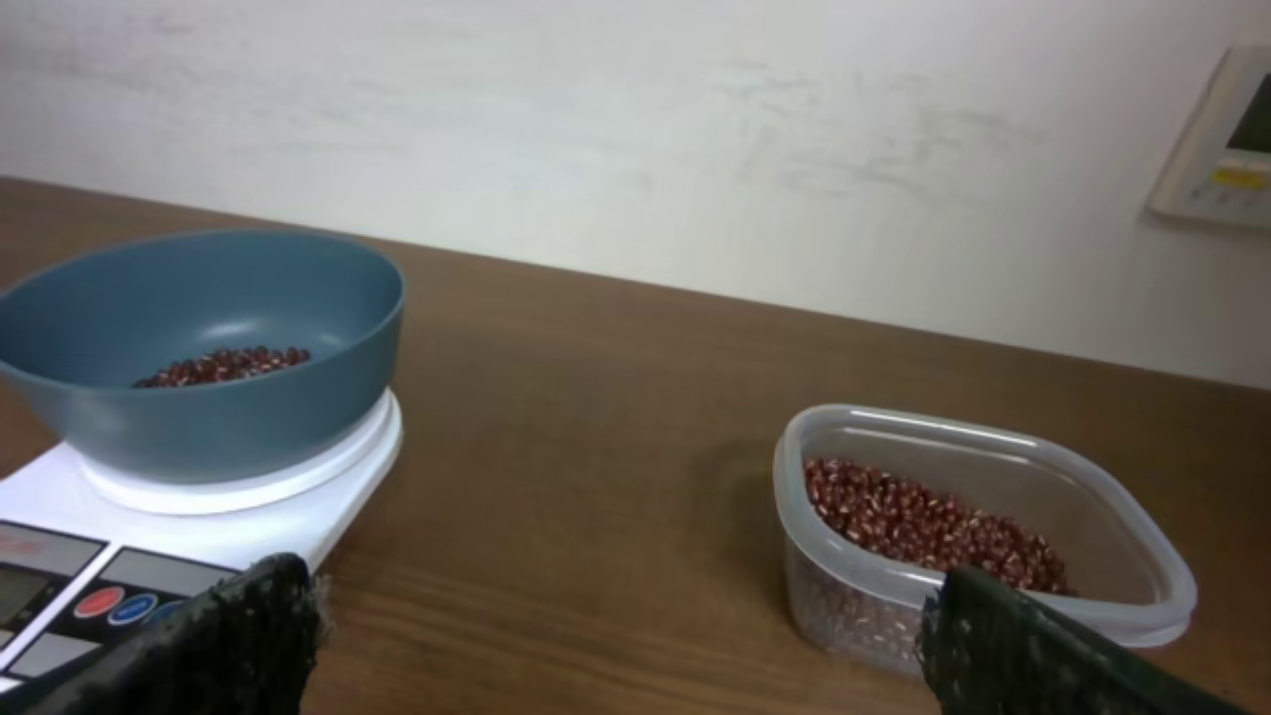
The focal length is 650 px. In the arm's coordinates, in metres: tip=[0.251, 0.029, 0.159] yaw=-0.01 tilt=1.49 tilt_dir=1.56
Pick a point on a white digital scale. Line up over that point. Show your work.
White digital scale: at (122, 543)
Going straight down, the gripper lands: below the image
Error right in the image: about -0.203 m
Error up in the image: about 0.130 m
Image right, in the arm's axes = (cos(yaw), sin(yaw)) = (cos(-0.01), sin(-0.01)) = (1.000, -0.010)
Image up, in the arm's axes = (-sin(yaw), cos(yaw)) = (0.010, 1.000)
Move = error right * image right + error up * image up = -0.203 * (1.000, -0.010) + 0.130 * (0.010, 1.000) = (-0.202, 0.132) m
Target = tip + move = (0.251, 0.029) + (-0.202, 0.132) = (0.049, 0.161) m
Length of the move = sqrt((-0.202)^2 + 0.132^2) = 0.241 m
Lined up before moving (within 0.02 m)? 0.241 >= 0.02, so no
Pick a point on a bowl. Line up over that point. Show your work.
Bowl: at (165, 298)
Going straight down, the gripper lands: below the image
Error right in the image: about -0.249 m
Error up in the image: about 0.253 m
Image right, in the arm's axes = (cos(yaw), sin(yaw)) = (cos(-0.01), sin(-0.01)) = (1.000, -0.010)
Image up, in the arm's axes = (-sin(yaw), cos(yaw)) = (0.010, 1.000)
Move = error right * image right + error up * image up = -0.249 * (1.000, -0.010) + 0.253 * (0.010, 1.000) = (-0.246, 0.255) m
Target = tip + move = (0.251, 0.029) + (-0.246, 0.255) = (0.005, 0.284) m
Length of the move = sqrt((-0.246)^2 + 0.255^2) = 0.354 m
Lined up before moving (within 0.02 m)? 0.354 >= 0.02, so no
